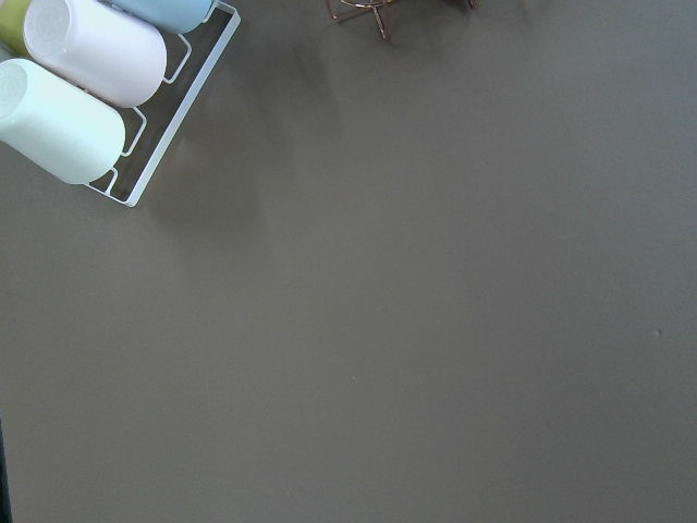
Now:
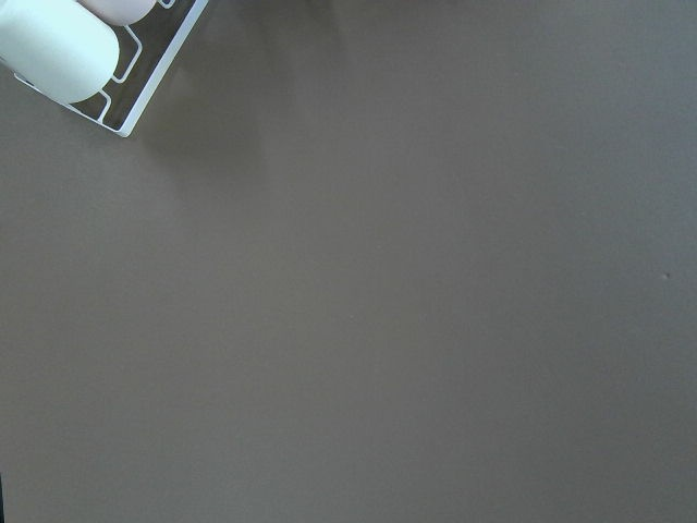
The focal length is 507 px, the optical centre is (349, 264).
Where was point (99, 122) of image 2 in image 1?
[107, 194]
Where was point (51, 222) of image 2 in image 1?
[62, 291]
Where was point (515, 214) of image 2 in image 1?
[509, 274]
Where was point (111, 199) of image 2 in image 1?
[119, 267]
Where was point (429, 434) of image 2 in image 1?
[433, 493]
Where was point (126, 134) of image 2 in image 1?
[133, 204]
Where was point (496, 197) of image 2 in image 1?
[489, 258]
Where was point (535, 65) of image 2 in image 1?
[522, 129]
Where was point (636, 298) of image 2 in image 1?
[629, 354]
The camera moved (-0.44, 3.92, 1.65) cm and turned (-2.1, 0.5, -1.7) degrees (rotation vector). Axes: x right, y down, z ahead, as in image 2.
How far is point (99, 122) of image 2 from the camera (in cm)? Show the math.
In image 1: (107, 194)
Lens distortion: small
With the camera's turn undone = (107, 194) rotated by (2.1, -0.5, 1.7) degrees = (103, 167)
Shift in y = 167 - 122 = 45 px
Pixels from centre = 167 - 264 = -97 px
Depth = (focal length * move down - pixels from centre * move ahead) / shift = (507 * 3.92 - (-97) * 1.65) / 45 = (1987.44 - (-160.05)) / 45 = 2147.49 / 45 = 47.7 cm
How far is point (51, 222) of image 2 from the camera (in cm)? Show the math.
In image 1: (62, 291)
Lens distortion: small
With the camera's turn undone = (62, 291) rotated by (2.1, -0.5, 1.7) degrees = (56, 264)
Shift in y = 264 - 222 = 42 px
Pixels from centre = 264 - 264 = 0 px
Depth = (focal length * move down - pixels from centre * move ahead) / shift = (507 * 3.92 - 0 * 1.65) / 42 = (1987.44 - 0) / 42 = 1987.44 / 42 = 47.3 cm
